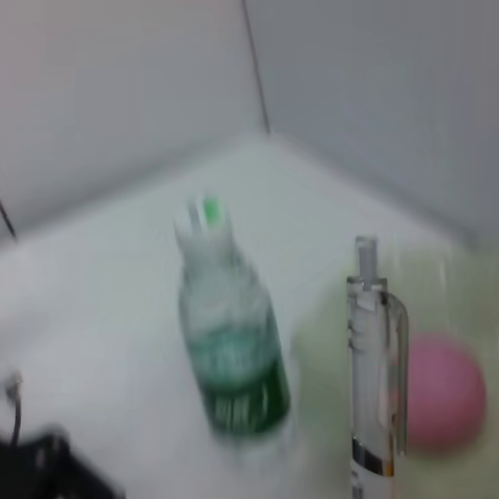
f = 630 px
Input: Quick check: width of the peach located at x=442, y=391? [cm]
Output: 4.8 centimeters
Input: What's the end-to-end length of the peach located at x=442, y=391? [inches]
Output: 2.7 inches
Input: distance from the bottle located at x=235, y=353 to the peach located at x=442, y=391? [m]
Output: 0.126 meters
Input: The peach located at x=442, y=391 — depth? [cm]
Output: 37.8 centimeters
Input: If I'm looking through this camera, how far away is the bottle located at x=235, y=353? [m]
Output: 0.370 meters
